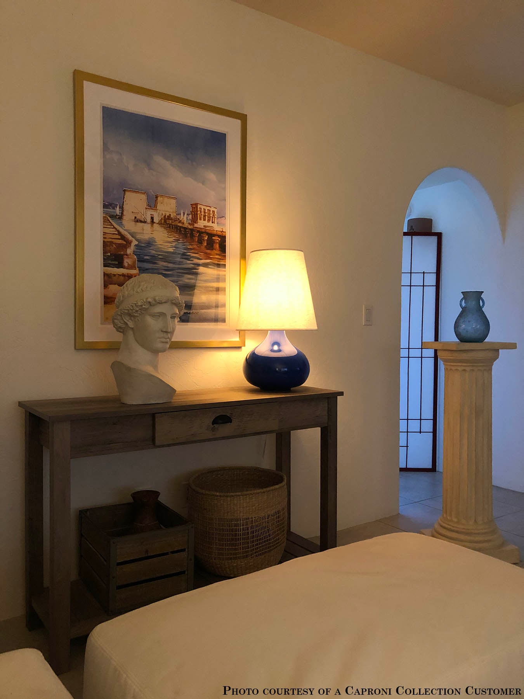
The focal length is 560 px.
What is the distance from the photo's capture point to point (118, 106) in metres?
2.19

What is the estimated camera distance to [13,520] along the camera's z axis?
6.69 ft

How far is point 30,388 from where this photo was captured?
6.75 ft

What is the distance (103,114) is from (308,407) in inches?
55.4

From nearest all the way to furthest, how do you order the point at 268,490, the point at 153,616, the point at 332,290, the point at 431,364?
1. the point at 153,616
2. the point at 268,490
3. the point at 332,290
4. the point at 431,364

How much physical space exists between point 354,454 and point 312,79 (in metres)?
1.93

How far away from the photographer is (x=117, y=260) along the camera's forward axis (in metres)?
2.21

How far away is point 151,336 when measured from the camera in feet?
6.41

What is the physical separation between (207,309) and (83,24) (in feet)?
3.90

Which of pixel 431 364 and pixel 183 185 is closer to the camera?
pixel 183 185

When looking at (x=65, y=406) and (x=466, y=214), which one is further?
(x=466, y=214)

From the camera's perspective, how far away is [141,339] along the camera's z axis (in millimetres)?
1968

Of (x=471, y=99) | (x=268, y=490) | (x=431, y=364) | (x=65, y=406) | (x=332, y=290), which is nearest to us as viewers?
(x=65, y=406)

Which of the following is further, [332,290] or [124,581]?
[332,290]

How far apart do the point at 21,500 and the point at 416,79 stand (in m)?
2.97

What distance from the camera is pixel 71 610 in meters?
1.91

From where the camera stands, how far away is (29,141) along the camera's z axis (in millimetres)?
2023

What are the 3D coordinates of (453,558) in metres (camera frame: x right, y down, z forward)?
(0.43, 0.46, 1.24)

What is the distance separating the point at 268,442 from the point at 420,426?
1992 mm

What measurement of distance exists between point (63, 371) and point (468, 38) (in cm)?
252

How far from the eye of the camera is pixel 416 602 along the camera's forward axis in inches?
40.3

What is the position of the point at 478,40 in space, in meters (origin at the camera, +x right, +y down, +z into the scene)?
(1.09, -1.56, 2.83)

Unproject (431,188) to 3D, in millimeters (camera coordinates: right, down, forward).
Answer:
(1303, -1240, 4301)
